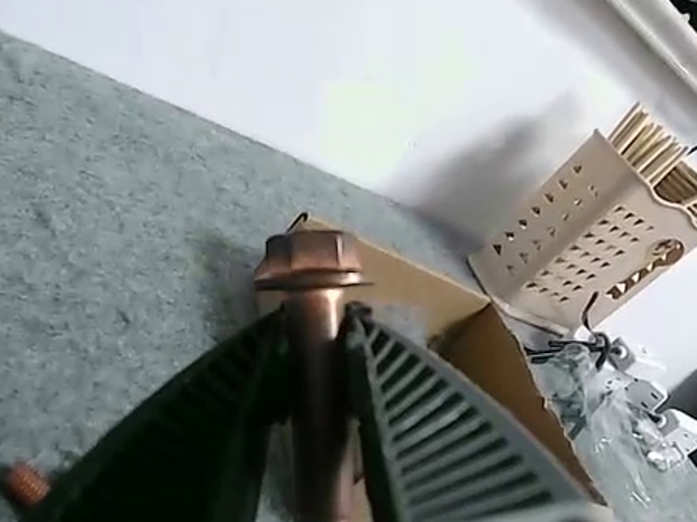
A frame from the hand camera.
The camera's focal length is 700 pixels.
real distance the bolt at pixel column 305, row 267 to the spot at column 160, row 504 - 4cm
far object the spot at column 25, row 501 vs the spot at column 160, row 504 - the spot at column 25, row 501
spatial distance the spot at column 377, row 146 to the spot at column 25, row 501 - 42cm
